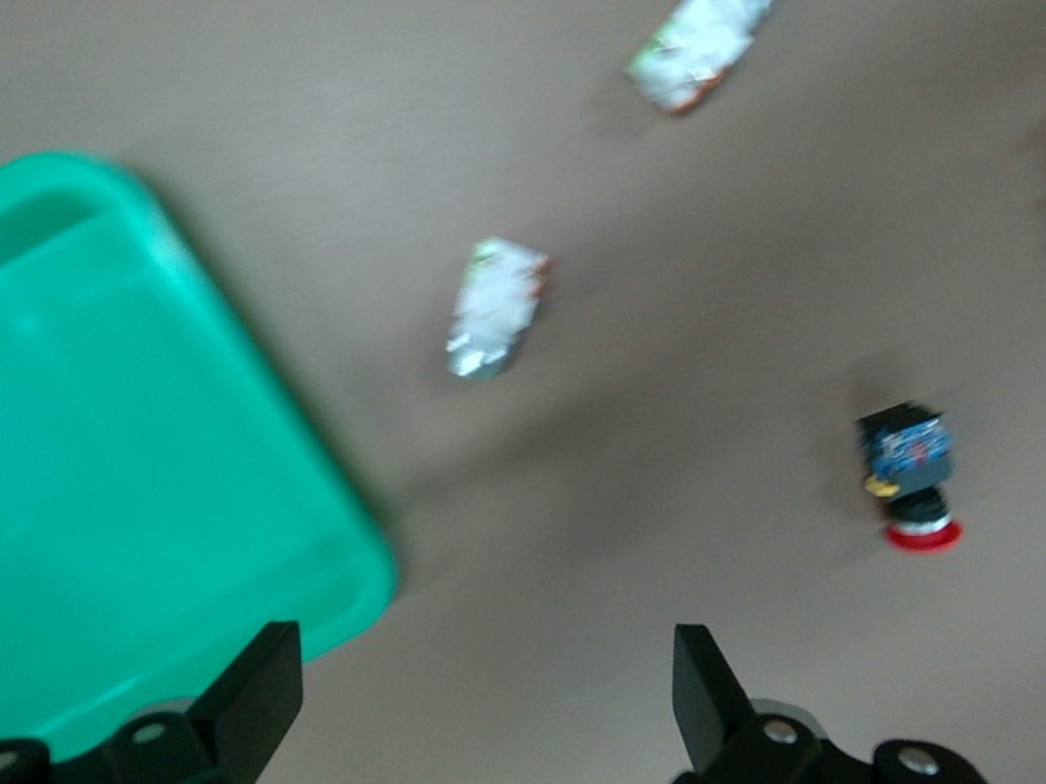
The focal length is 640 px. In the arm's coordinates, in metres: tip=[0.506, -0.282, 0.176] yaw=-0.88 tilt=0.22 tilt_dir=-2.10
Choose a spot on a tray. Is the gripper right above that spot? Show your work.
Tray: at (147, 492)
Where the gripper would land: (482, 417)
Error right in the picture ≈ -0.179 m
Error up in the picture ≈ -0.033 m
Picture right, in the arm's axes = (cos(yaw), sin(yaw)) = (cos(-0.88), sin(-0.88)) = (0.637, -0.771)
Picture up, in the arm's axes = (-sin(yaw), cos(yaw)) = (0.771, 0.637)
Move = error right · picture right + error up · picture up = -0.179 · (0.637, -0.771) + (-0.033) · (0.771, 0.637) = (-0.139, 0.117) m
Target = tip + move = (0.506, -0.282) + (-0.139, 0.117) = (0.367, -0.165) m
Distance to move = √((-0.139)² + 0.117²) = 0.182 m
Lined up (within 0.02 m)? 0.182 ≥ 0.02, so no
